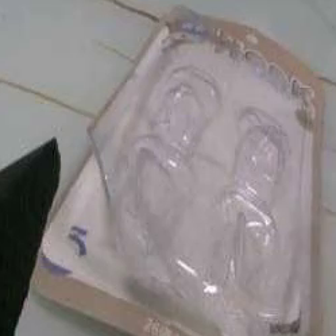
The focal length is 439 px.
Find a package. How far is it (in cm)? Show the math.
Location: (211, 209)
Endpoints: (89, 131), (317, 255)
Apparent size = √((317 - 89)² + (255 - 131)²) = 260 px
Physical size ≈ 11.5 cm
Depth = focal length × physical size / apparent size = 439 × 11.5 / 260 = 19.4 cm
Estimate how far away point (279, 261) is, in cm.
18.9
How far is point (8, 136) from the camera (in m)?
0.199
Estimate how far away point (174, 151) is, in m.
0.217
